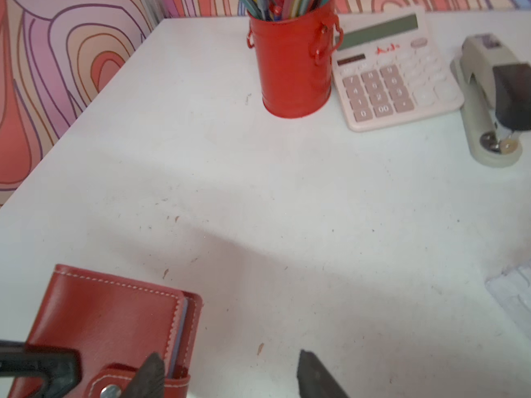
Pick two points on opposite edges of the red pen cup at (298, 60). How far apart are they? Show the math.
Real size ≈ 10.9 cm
Opposite edges: (291, 18), (307, 114)
Size in the image = √((307 − 291)² + (114 − 18)²) = 97 px
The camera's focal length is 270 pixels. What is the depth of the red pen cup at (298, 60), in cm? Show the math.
Distance = focal length × real size / size in the image = 270 × 10.9 / 97 = 30.3 cm
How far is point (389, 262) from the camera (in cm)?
24.3
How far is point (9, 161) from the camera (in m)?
0.47
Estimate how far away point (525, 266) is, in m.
0.20
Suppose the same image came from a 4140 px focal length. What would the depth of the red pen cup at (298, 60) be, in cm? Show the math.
Distance = focal length × real size / size in the image = 4140 × 10.9 / 97 = 465.2 cm
